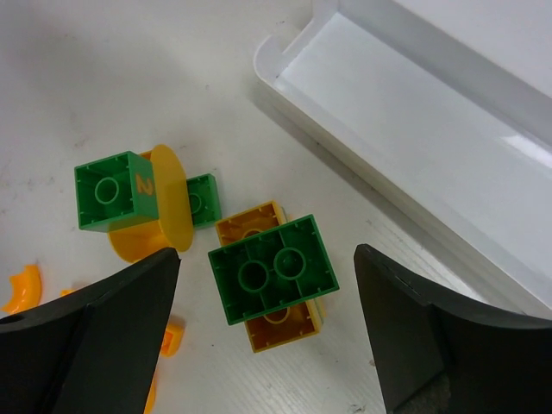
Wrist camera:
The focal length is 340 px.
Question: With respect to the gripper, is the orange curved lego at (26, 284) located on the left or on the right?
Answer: Left.

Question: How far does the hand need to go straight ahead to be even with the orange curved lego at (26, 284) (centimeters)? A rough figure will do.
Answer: 3 cm.

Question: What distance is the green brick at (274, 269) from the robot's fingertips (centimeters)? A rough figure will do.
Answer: 1 cm.

